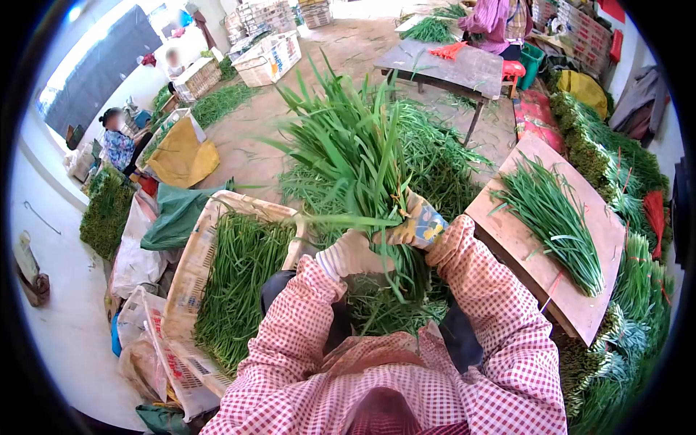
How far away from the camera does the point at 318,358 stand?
0.321m

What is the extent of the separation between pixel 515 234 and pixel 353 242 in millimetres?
429

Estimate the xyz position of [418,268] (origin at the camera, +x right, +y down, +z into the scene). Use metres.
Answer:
(0.116, 0.095, 0.361)

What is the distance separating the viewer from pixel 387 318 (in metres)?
0.705

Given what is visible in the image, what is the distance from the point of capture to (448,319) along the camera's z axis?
0.439 meters

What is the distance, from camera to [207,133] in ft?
5.506

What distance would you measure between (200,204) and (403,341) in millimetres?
1276

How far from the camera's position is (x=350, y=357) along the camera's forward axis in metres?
0.365

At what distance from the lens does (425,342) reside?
1.412ft

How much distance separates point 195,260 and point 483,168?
1401mm

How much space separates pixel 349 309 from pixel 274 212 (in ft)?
1.525

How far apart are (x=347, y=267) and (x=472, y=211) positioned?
37.5cm

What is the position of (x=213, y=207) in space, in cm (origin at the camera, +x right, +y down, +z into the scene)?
(-55.2, -2.1, 77.3)

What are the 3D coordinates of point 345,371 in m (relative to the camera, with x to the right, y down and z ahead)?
(-0.009, 0.287, 0.327)

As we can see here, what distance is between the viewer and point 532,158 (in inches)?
20.75

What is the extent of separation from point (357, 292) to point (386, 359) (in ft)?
1.617

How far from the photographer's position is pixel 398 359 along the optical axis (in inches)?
12.95

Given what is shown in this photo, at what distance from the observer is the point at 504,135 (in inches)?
41.39
